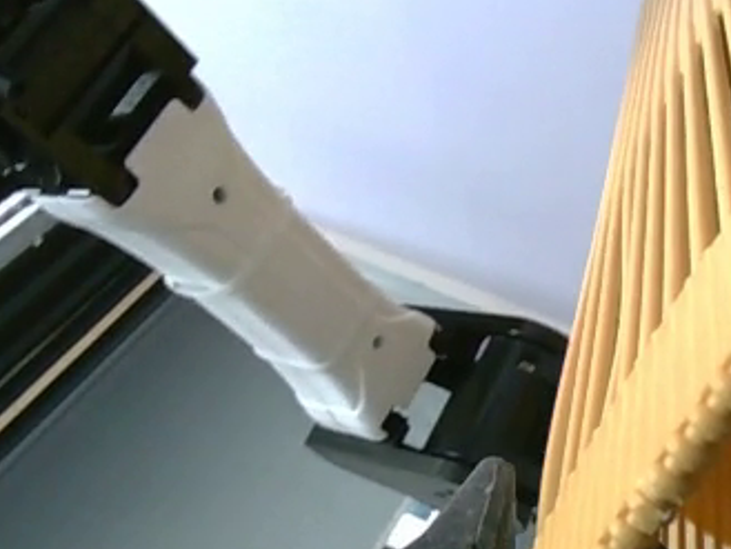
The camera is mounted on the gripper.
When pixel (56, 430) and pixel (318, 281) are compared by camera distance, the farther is pixel (56, 430).
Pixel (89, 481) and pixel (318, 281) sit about 2291 millimetres from each other.
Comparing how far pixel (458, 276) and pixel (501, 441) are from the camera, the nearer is pixel (501, 441).
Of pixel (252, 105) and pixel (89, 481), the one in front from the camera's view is pixel (252, 105).
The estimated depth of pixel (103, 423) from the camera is 2668 millimetres.
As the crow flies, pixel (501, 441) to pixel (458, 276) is 472 millimetres.
